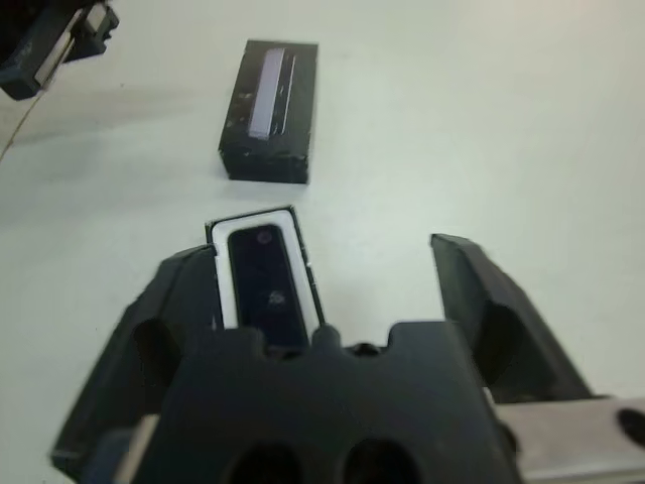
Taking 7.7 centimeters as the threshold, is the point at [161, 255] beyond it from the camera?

Yes.

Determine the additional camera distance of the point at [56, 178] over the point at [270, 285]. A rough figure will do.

Approx. 4 centimeters.

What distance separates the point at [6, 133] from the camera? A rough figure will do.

Approx. 20 centimeters.

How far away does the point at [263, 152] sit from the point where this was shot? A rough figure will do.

Approx. 17 centimeters.

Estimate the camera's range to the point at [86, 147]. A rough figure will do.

Approx. 20 centimeters.

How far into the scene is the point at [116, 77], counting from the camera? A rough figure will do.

Approx. 23 centimeters.

